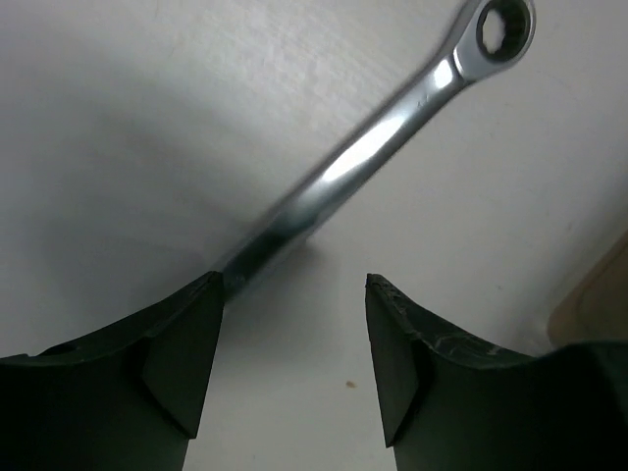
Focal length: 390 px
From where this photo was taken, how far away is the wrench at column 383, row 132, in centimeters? From the viewpoint of this photo, the wrench at column 383, row 132 is 16.7cm away.
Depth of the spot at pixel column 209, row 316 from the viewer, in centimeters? The spot at pixel column 209, row 316 has a depth from the camera of 13.1cm.
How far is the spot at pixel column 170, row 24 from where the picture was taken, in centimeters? In camera coordinates, the spot at pixel column 170, row 24 has a depth of 13.6cm.
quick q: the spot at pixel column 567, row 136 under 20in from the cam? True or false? True
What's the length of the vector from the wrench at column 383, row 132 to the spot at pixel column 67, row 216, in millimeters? A string stretched from the wrench at column 383, row 132 to the spot at pixel column 67, row 216 would measure 134mm.
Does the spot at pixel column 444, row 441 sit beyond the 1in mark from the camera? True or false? True
